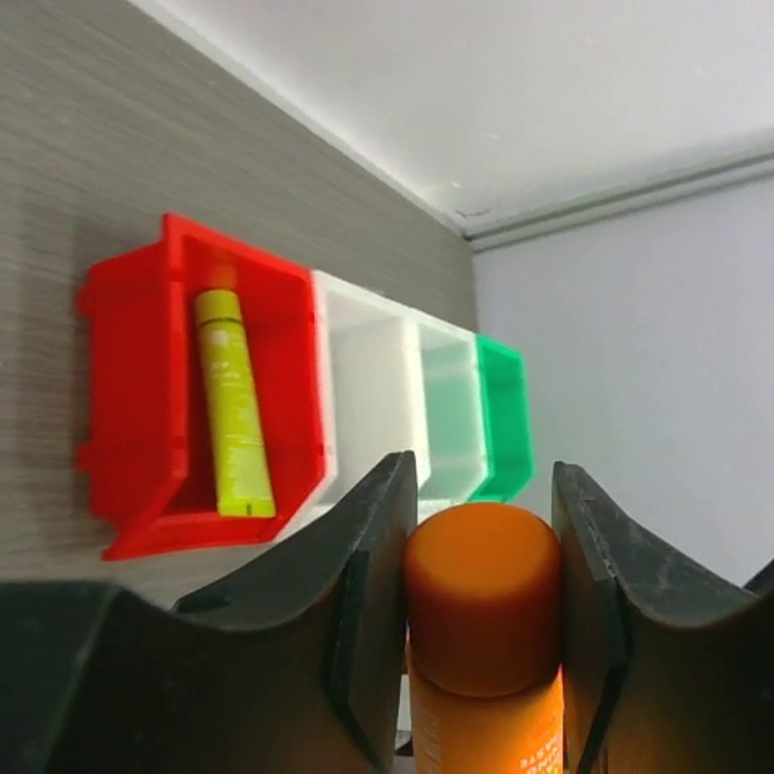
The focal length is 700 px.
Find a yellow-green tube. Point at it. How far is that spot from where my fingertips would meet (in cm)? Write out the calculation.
Where the fingertips would meet: at (476, 475), depth: about 14.9 cm
Yellow-green tube: at (228, 379), depth: about 44.2 cm
Ahead = object depth - fingertip depth = 44.2 - 14.9 = 29.3 cm
Right of the fingertips: about -16.4 cm
Down from the fingertips: about -2.4 cm
Distance = sqrt(ahead^2 + right^2 + down^2) = sqrt(29.3^2 + (-16.4)^2 + (-2.4)^2) = 33.7 cm
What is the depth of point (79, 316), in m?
0.396
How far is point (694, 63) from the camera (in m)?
0.637
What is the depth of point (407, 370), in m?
0.566
